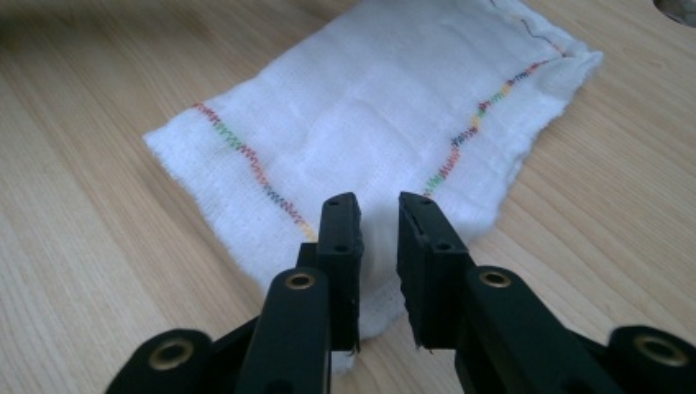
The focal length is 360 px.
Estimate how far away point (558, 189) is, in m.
0.18
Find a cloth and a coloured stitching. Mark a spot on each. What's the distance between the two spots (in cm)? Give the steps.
Cloth: pixel (407, 102), depth ~ 19.5 cm
Coloured stitching: pixel (242, 148), depth ~ 16.4 cm
Gap across the image ~ 8.6 cm
Depth gap = 19.5 - 16.4 = 3.1 cm
Total distance = sqrt(gap across the image**2 + depth gap**2) = sqrt(8.6**2 + 3.1**2) = 9.1 cm
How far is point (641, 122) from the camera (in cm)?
22.1
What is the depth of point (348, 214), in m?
0.09
